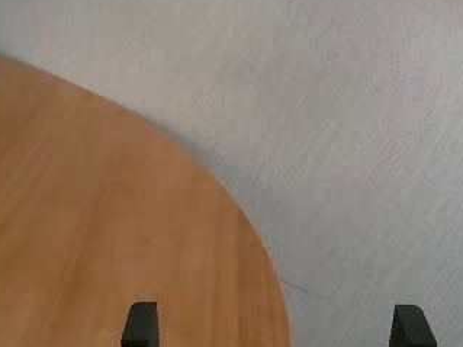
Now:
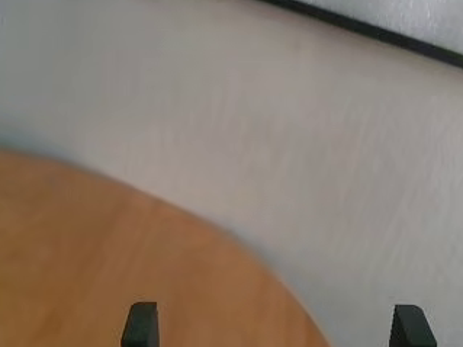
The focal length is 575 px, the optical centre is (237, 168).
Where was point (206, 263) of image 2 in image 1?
[136, 157]
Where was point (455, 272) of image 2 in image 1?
[392, 169]
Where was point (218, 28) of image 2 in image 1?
out of view
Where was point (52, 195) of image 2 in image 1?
out of view
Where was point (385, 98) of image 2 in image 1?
out of view
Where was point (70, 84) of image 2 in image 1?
out of view
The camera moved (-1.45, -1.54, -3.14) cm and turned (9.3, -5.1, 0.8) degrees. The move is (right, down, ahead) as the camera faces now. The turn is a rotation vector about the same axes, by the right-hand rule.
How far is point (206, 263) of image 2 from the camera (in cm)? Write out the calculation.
Match in image 1: (136, 157)
Lens distortion: small
With the camera's turn undone = (136, 157) rotated by (-9.3, 5.1, -0.8) degrees = (188, 252)
Disparity in x = 188 - 206 = -18 px
Pixels from centre = 188 - 237 = -49 px
Depth = (focal length × move right - pixels from centre × move ahead) / disparity = (575 × (-1.45) - (-49) × (-3.14)) / (-18) = (-833.75 - 153.86) / (-18) = -987.61 / (-18) = 54.9 cm
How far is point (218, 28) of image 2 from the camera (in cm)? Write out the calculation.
Match in image 1: out of view, so can't triangulate
Estimated depth ≈ 57.1 cm
